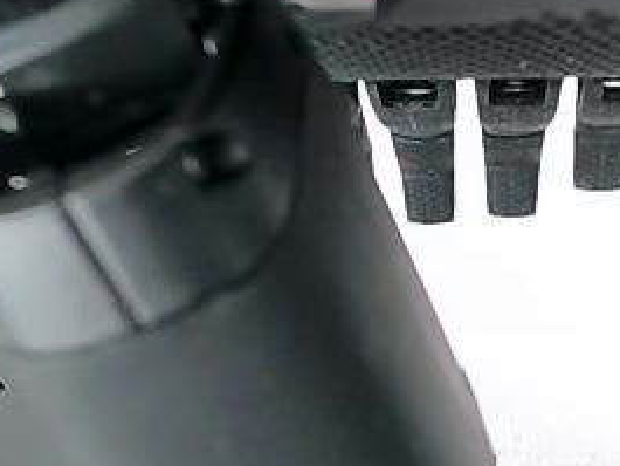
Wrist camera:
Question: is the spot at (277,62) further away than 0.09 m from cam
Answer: No

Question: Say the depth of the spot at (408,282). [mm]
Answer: About 69 mm

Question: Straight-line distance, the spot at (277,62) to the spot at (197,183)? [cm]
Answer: About 1.2 cm

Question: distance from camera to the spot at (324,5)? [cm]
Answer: About 6.2 cm

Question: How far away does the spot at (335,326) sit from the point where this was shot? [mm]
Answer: About 62 mm

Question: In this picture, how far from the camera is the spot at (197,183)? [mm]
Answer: About 55 mm

